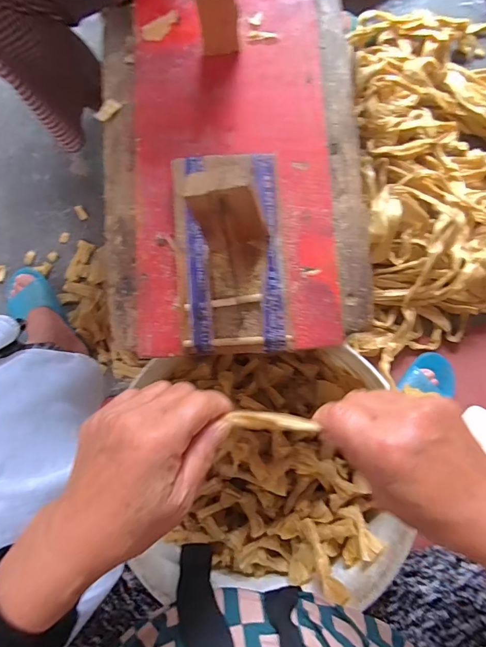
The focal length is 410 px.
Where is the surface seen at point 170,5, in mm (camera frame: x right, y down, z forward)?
(-68, -298, 369)

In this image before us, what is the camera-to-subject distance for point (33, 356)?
1.677ft

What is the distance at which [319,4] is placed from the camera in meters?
0.37

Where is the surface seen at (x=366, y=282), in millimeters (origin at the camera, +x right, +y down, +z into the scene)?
(104, -35, 341)

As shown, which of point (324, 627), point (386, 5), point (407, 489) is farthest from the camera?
point (386, 5)

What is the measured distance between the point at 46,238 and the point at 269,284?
2.255 feet

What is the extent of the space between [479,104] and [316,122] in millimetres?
565

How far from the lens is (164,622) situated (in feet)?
1.10

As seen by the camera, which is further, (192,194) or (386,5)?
(386,5)

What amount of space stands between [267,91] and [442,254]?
455 millimetres

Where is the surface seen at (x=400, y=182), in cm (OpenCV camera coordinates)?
(26.5, -23.9, 67.1)

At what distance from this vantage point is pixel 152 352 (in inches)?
13.33

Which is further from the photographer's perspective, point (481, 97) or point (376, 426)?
point (481, 97)

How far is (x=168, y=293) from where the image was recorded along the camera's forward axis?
0.34 metres

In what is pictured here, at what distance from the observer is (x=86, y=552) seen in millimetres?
235

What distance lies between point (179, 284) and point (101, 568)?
19.3cm

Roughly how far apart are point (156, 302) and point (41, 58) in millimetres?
506

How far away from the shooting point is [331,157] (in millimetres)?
353

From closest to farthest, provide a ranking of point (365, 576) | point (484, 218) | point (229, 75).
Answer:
1. point (229, 75)
2. point (365, 576)
3. point (484, 218)

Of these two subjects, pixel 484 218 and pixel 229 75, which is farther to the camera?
pixel 484 218

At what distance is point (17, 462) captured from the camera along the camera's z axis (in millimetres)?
361

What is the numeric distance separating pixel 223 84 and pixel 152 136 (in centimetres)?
8.0

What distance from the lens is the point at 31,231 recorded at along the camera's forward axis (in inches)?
32.79
